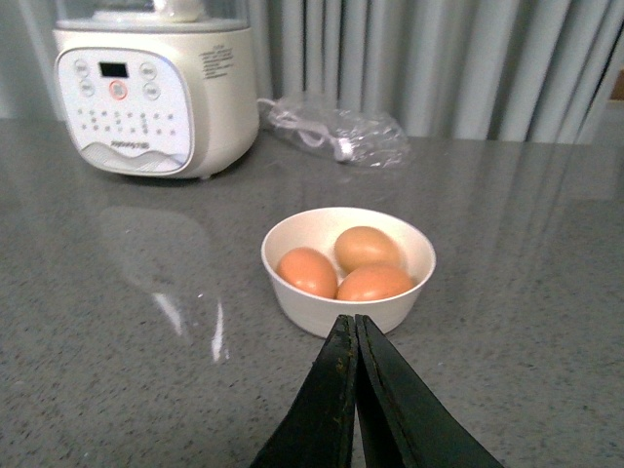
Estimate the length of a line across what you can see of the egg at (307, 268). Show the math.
True size ~ 4.3 cm
Opposite edges: (282, 257), (337, 282)
Apparent size = sqrt((337 - 282)**2 + (282 - 257)**2) = 60 px
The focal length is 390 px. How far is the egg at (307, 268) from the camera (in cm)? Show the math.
Depth = focal length * true size / apparent size = 390 * 4.3 / 60 = 27.9 cm
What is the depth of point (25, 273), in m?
0.319
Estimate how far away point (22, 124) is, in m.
0.701
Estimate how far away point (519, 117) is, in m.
0.642
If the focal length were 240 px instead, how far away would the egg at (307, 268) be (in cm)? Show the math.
Depth = focal length * true size / apparent size = 240 * 4.3 / 60 = 17.2 cm
